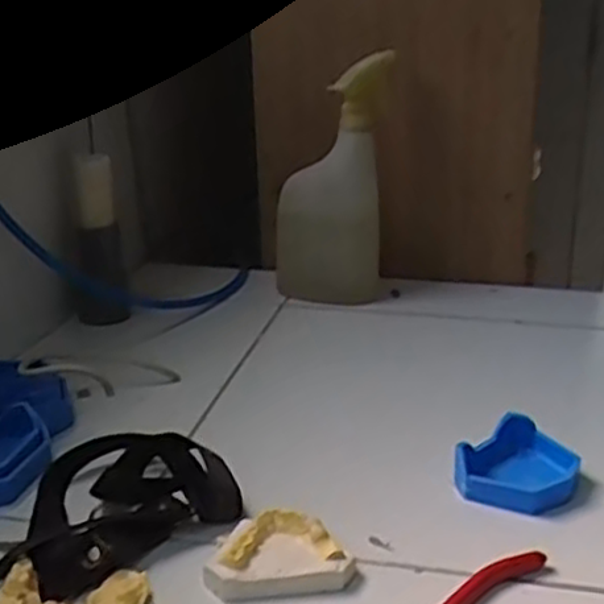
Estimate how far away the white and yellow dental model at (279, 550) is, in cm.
46.4
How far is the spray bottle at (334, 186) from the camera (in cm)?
84.9
